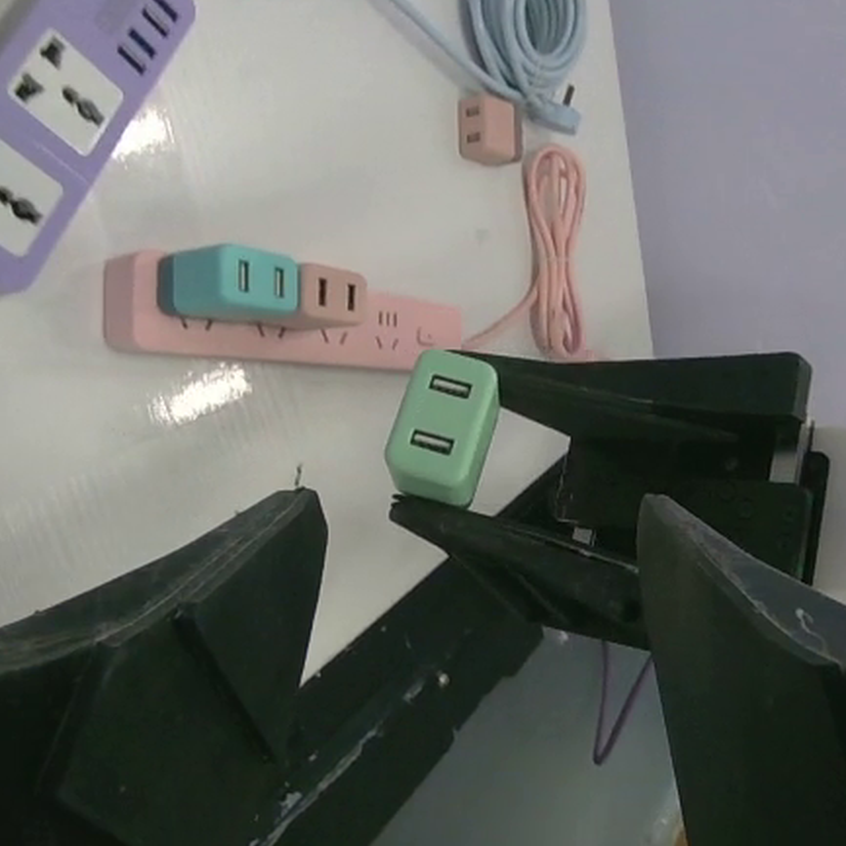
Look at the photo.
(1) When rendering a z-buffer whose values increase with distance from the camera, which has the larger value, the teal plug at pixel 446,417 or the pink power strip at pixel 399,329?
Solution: the pink power strip
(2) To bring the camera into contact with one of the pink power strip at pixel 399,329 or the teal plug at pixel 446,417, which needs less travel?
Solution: the teal plug
